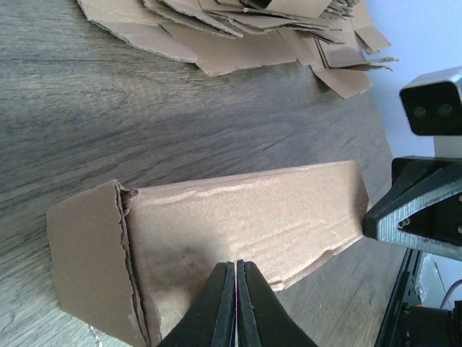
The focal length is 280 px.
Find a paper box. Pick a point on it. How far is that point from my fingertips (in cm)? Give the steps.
Where the fingertips would meet: pixel (235, 279), depth: about 9.5 cm
Paper box: pixel (135, 252), depth: about 8.1 cm
Ahead = object depth - fingertip depth = 8.1 - 9.5 = -1.4 cm
Right of the fingertips: about -2.9 cm
Down from the fingertips: about -1.3 cm
Total distance = sqrt(ahead^2 + right^2 + down^2) = sqrt((-1.4)^2 + (-2.9)^2 + (-1.3)^2) = 3.5 cm
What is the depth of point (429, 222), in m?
0.205
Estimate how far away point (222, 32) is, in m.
0.219
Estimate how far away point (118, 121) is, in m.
0.182
